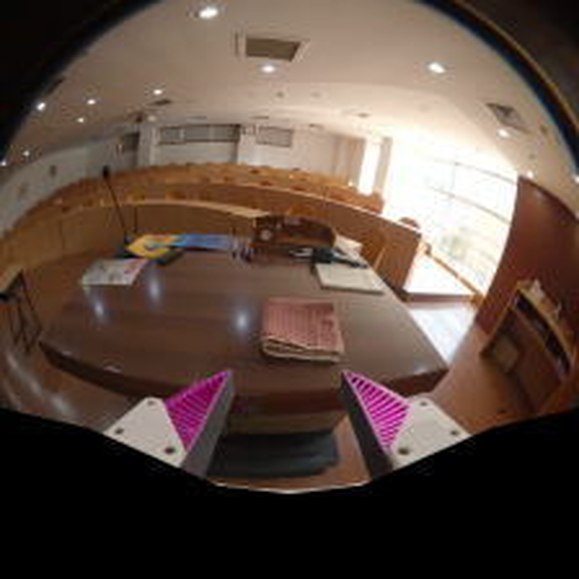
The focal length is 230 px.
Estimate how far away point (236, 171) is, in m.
4.686
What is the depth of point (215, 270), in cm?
80.2
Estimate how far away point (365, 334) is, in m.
0.598
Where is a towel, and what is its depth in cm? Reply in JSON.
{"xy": [290, 329], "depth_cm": 54.5}
